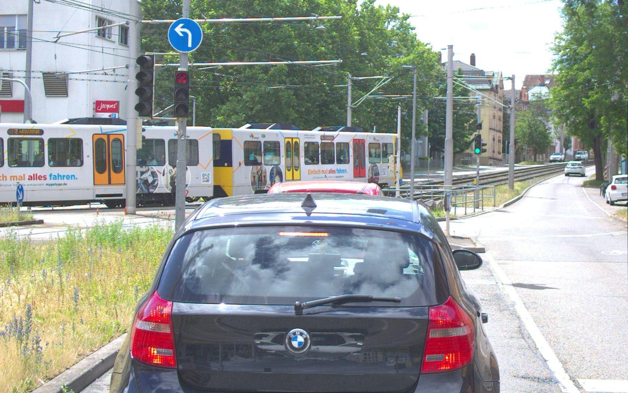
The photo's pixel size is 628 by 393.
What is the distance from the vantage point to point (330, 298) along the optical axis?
484cm

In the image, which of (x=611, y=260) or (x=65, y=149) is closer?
(x=611, y=260)

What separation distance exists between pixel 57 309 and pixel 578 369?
4830 millimetres

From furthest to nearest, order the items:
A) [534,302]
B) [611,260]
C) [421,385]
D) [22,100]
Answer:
[22,100]
[611,260]
[534,302]
[421,385]

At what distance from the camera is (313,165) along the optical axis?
5515 cm

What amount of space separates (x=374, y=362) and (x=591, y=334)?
7.20m

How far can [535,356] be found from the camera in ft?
32.1

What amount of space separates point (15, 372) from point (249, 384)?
360 centimetres

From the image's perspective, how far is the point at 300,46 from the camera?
7238 centimetres

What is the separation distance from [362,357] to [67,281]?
9666 millimetres

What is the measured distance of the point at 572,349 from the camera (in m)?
10.1

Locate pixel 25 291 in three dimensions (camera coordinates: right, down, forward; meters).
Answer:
(-3.29, 1.13, 12.87)

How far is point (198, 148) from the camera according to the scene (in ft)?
166

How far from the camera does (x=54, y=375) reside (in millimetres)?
7660

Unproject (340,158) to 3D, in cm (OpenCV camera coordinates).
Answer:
(150, -175, 5820)

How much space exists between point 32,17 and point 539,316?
62.1m

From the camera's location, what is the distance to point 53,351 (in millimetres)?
8364

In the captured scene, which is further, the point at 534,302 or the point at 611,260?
the point at 611,260

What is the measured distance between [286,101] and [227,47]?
6897 mm

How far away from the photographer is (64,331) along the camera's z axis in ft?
32.1

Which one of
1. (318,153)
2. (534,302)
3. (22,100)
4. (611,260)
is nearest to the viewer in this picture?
(534,302)

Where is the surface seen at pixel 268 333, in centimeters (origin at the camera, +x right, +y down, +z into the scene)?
(-17, 55, 437)

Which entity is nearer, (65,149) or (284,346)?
(284,346)
